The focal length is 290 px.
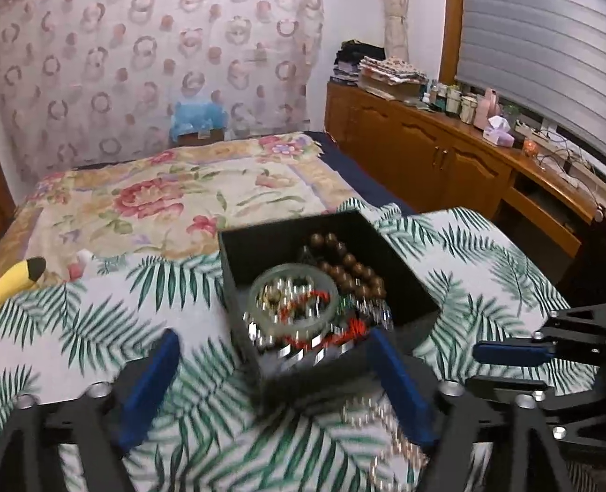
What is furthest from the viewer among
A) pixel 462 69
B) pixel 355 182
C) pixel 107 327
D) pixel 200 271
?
pixel 462 69

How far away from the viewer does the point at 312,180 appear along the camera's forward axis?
1.063m

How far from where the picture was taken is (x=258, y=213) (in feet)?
2.808

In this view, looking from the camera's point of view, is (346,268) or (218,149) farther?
(218,149)

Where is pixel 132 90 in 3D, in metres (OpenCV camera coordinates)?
(-1.055, -1.014, 1.405)

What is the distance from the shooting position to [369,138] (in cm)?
175.0

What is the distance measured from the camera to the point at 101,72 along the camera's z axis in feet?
4.011

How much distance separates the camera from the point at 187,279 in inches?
9.94

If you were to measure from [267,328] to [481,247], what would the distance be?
1.013ft

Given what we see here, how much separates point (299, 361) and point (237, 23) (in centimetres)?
201.8

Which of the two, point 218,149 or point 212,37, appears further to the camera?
point 212,37

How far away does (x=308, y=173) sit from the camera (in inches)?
44.05

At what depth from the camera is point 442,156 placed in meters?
1.279

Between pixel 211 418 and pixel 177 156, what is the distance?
48.09 inches

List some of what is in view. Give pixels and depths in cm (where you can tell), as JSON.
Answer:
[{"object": "pale green bangle", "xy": [293, 300]}, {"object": "pearl necklace", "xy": [406, 451]}, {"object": "black open box", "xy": [387, 261], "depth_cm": 23.1}, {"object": "floral cover", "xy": [164, 199], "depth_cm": 89.3}, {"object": "leaf-print cloth", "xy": [89, 325], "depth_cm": 19.4}, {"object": "wooden cabinet", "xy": [440, 147], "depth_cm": 127.6}]

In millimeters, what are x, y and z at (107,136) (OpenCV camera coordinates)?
(-1268, -747, 1485)

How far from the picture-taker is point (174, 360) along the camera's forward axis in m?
0.097

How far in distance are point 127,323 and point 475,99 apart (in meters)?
1.797
